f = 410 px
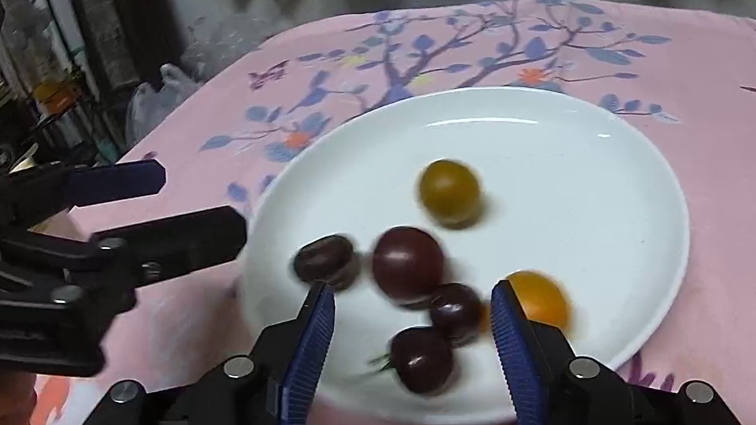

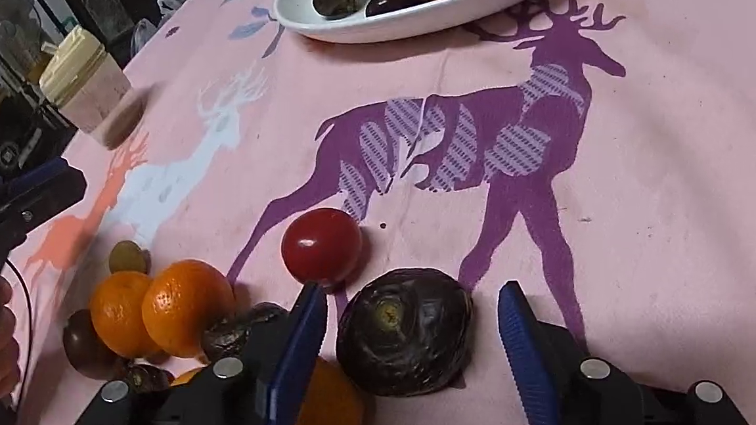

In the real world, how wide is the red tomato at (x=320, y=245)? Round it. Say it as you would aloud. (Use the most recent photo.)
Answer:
Three centimetres.
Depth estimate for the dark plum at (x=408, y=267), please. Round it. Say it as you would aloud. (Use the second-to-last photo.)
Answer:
Eighteen centimetres.
